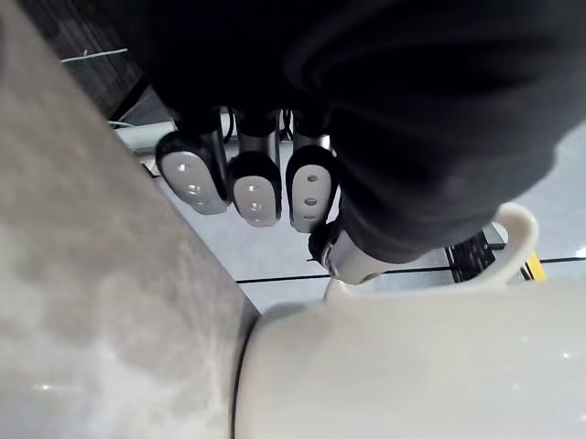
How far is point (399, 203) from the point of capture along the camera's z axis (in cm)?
6.3

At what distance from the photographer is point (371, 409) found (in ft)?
0.344

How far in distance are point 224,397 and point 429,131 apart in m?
0.111

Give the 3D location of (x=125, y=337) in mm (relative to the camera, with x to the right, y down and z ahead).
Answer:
(-41, 25, 64)

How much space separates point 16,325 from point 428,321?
133 millimetres

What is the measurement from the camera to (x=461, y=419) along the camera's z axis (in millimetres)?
100

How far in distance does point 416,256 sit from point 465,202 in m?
0.033

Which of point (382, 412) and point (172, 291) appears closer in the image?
point (172, 291)

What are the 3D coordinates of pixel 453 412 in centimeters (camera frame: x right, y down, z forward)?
(5.6, 6.7, 10.1)

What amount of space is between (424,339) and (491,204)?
0.077m

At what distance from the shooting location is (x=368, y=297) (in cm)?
13.8

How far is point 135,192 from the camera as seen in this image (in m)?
0.071

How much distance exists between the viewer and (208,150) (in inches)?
3.80

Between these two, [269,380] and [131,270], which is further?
[269,380]

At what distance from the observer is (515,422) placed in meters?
0.097

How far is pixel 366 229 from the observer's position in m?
0.080

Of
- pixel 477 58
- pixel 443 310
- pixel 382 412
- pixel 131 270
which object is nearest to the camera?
pixel 477 58
